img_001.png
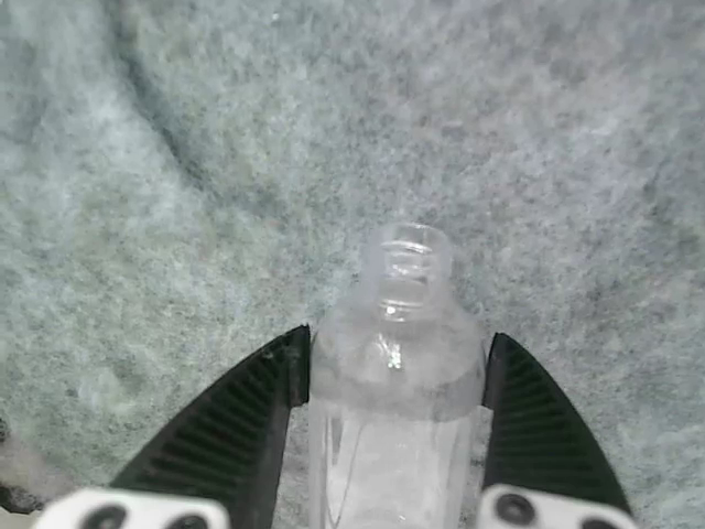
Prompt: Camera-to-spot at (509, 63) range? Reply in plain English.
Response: Around 10.9 centimetres.

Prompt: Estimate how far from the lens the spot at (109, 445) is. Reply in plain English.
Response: The spot at (109, 445) sits about 16.9 centimetres away.

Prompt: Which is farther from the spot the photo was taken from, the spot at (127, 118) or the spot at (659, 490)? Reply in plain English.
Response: The spot at (659, 490) lies farther out.

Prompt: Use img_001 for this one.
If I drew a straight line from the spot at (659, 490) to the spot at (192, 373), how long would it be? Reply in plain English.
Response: 14.9 centimetres

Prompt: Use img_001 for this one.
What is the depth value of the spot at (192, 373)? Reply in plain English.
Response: Approximately 15.3 centimetres.

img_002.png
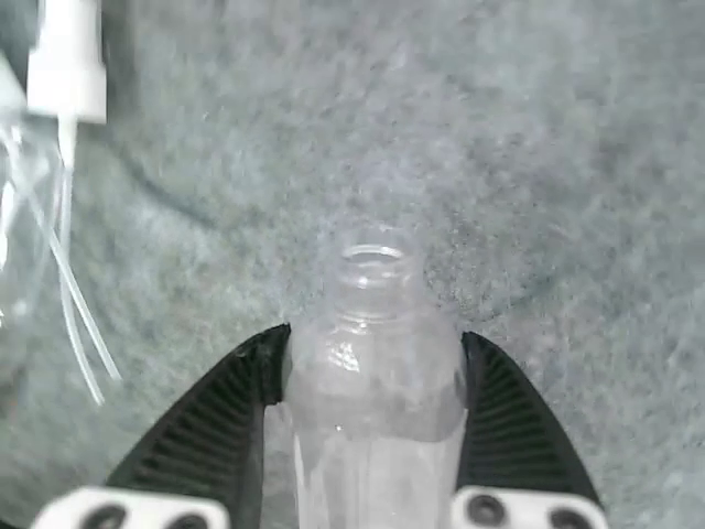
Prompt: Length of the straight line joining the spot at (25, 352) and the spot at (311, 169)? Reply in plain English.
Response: Somewhere around 13.5 centimetres.

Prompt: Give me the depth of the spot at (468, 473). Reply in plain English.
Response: The spot at (468, 473) sits about 8.7 centimetres away.

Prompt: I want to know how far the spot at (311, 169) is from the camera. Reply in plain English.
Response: Around 19.1 centimetres.

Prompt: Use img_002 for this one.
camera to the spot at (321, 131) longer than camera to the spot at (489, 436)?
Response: yes

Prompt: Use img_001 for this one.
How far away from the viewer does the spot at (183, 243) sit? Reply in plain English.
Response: Somewhere near 13.3 centimetres.

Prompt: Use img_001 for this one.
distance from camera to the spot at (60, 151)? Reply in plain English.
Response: The depth is 12.3 centimetres.

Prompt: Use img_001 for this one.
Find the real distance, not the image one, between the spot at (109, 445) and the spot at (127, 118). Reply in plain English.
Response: The distance is about 11.3 centimetres.

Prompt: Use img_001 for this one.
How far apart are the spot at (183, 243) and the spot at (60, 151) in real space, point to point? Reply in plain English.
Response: That's roughly 3.6 centimetres.

